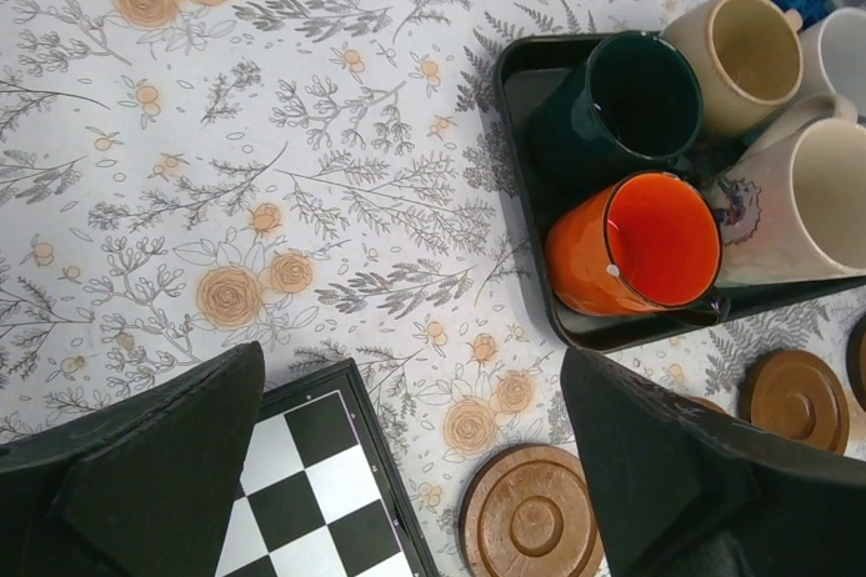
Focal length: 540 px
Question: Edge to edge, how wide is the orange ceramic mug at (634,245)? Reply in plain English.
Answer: Close to 11.1 centimetres.

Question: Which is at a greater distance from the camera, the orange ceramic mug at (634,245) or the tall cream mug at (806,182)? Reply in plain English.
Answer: The orange ceramic mug, by depth.

